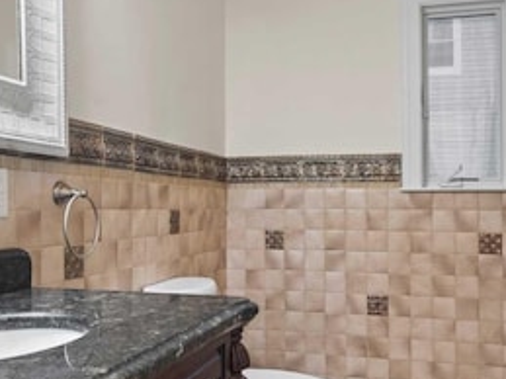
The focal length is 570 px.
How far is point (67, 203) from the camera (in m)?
1.59
